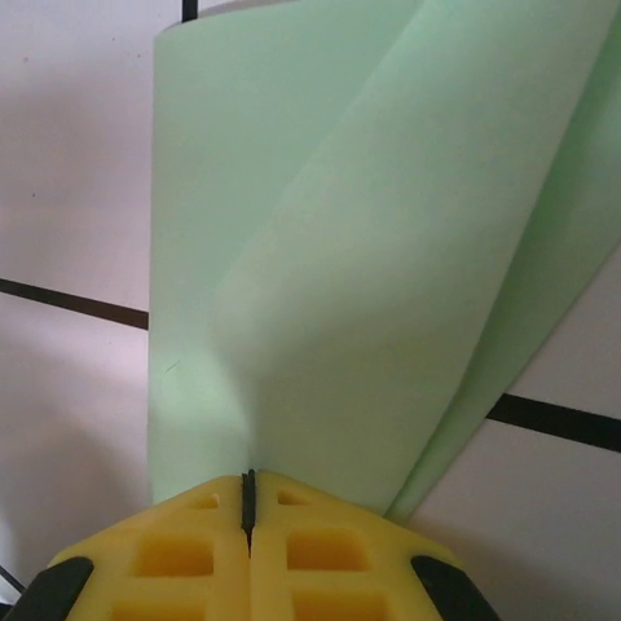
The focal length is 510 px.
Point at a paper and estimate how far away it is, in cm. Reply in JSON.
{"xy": [356, 152], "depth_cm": 7.1}
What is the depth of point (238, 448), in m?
0.093
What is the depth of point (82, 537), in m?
0.138
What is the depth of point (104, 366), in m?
0.121
